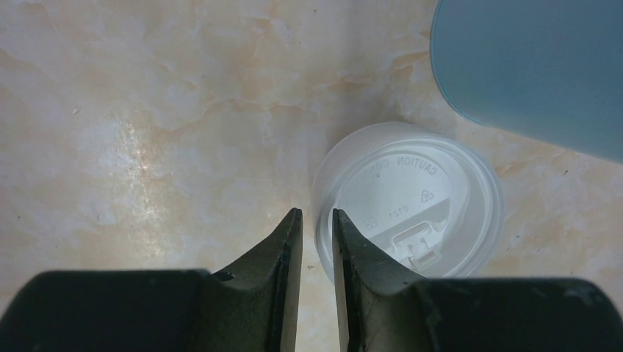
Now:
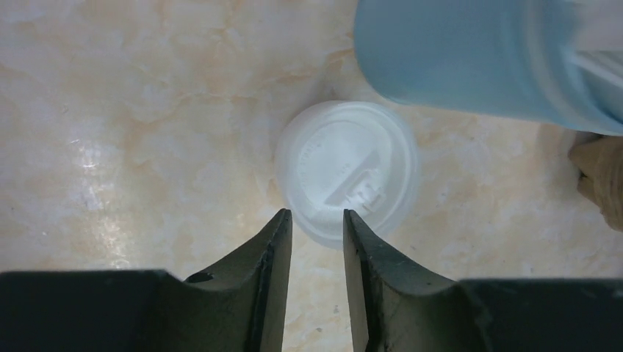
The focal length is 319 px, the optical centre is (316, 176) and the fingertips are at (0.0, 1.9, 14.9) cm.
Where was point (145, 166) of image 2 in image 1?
[164, 179]
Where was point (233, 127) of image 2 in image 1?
[270, 142]
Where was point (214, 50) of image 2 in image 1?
[255, 46]
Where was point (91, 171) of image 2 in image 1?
[104, 183]
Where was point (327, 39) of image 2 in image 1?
[396, 39]
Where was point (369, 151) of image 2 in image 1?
[434, 197]
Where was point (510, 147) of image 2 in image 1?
[614, 186]
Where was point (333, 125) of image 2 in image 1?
[392, 157]
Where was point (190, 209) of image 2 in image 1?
[213, 232]
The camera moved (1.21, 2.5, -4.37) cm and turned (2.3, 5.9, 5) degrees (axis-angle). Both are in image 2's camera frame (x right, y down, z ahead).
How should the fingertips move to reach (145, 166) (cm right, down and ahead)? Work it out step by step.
Same point in image 1: (164, 179)
Lens distortion: small
Corrected for the turn = (164, 179) rotated by (-2.3, -5.9, -5) degrees = (123, 208)
Parallax in y = 208 − 166 = 42 px
Pixels from centre = 208 − 176 = 32 px
Depth = (focal length × move down − pixels from centre × move ahead) ÷ parallax = (319 × 2.5 − 32 × (-4.37)) ÷ 42 = (797.5 − (-139.84)) ÷ 42 = 937.34 ÷ 42 = 22.3 cm
Right of the camera = (x − centre x) × depth ÷ focal length = (145 − 316) × 22.3 ÷ 319 = -12.0 cm
Down from the camera = (y − centre y) × depth ÷ focal length = (166 − 176) × 22.3 ÷ 319 = -0.7 cm
Offset = (right, down, depth) − fingertips = (-12.0, -0.7, 22.3) − (0.0, 1.9, 14.9) = (-12.0, -2.6, 7.4) cm
Is that point where the fingertips would close? no
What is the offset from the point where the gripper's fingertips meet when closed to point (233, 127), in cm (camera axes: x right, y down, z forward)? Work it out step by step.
Same point in image 1: (270, 142)
Lens distortion: small
Corrected for the turn = (270, 142) rotated by (-2.3, -5.9, -5) degrees = (234, 160)
Parallax in y = 160 − 127 = 33 px
Pixels from centre = 160 − 176 = -16 px
Depth = (focal length × move down − pixels from centre × move ahead) ÷ parallax = (319 × 2.5 − (-16) × (-4.37)) ÷ 33 = (797.5 − 69.92) ÷ 33 = 727.58 ÷ 33 = 22.0 cm
Right of the camera = (x − centre x) × depth ÷ focal length = (233 − 316) × 22.0 ÷ 319 = -5.7 cm
Down from the camera = (y − centre y) × depth ÷ focal length = (127 − 176) × 22.0 ÷ 319 = -3.4 cm
Offset = (right, down, depth) − fingertips = (-5.7, -3.4, 22.0) − (0.0, 1.9, 14.9) = (-5.7, -5.3, 7.1) cm
Is that point where the fingertips would close? no
